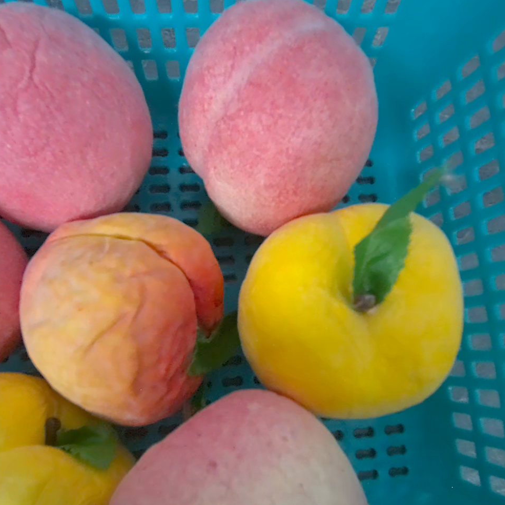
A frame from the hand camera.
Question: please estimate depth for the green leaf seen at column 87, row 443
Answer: 114 millimetres

